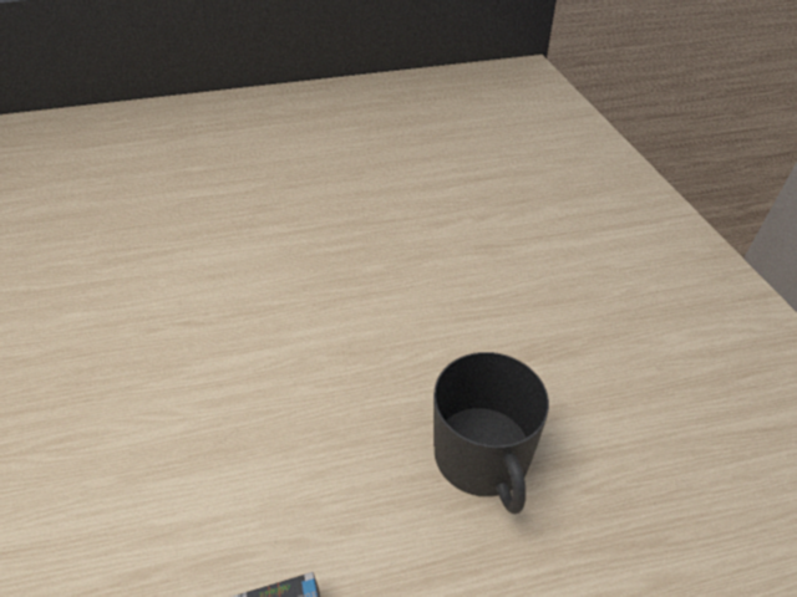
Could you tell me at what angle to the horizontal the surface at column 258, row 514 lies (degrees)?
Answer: 0
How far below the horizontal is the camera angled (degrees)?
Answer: 45
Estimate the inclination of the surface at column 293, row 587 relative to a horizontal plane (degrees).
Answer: 0
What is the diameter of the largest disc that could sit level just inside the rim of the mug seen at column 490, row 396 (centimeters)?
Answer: 9
